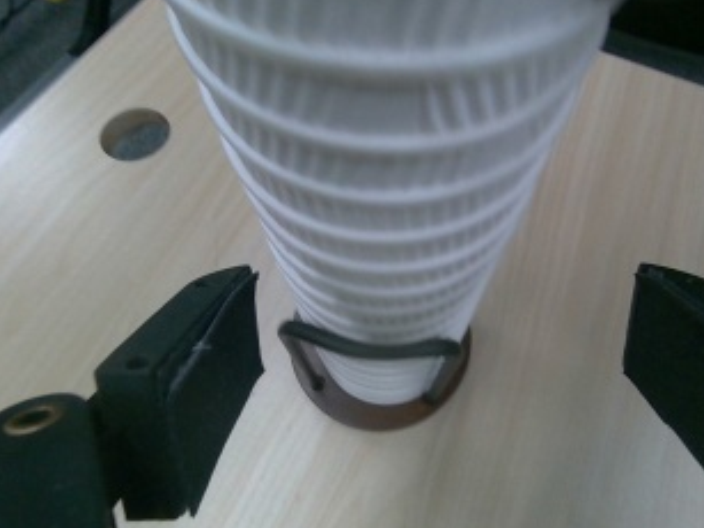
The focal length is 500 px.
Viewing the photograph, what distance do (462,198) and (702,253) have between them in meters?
0.32

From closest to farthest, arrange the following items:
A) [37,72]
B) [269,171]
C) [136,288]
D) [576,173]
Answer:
[269,171]
[136,288]
[576,173]
[37,72]

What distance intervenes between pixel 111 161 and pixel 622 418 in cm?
38.1

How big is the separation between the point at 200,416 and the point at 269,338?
23.7 centimetres

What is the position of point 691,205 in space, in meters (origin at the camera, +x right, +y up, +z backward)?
(0.249, 0.043, -0.343)

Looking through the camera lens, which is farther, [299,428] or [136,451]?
[299,428]

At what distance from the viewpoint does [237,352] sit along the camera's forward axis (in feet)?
0.29

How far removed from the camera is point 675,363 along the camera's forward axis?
7.0 centimetres

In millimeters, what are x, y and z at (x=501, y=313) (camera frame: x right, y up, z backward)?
(96, -31, -312)

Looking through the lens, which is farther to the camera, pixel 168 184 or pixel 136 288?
pixel 168 184

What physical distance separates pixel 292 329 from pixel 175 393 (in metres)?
0.11

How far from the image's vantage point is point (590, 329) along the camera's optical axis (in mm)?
305

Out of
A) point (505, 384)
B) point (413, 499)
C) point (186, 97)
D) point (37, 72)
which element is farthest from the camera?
point (37, 72)

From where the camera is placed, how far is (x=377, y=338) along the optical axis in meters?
0.16

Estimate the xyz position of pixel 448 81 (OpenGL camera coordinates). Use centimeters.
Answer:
(1.4, 2.7, -7.2)

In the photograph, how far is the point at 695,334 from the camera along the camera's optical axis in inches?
2.61

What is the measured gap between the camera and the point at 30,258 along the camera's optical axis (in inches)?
13.31

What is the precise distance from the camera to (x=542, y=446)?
0.28 metres

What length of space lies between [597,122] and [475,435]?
0.26 meters

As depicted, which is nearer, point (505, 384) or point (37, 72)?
point (505, 384)

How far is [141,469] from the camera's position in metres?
0.07

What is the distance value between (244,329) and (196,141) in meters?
0.32

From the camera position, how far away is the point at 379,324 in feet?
0.50
